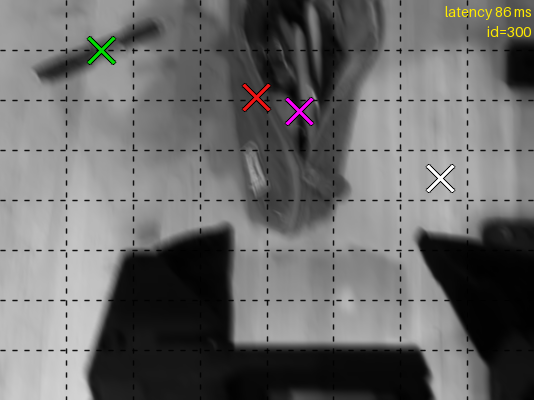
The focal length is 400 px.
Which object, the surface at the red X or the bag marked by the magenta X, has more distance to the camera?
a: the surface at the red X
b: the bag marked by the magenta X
b
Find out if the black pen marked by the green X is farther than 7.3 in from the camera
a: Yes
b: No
a
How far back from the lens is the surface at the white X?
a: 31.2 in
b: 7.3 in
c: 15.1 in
c
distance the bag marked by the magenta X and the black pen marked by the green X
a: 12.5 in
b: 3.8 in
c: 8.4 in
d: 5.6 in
c
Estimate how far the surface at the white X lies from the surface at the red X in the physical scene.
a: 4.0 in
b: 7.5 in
b
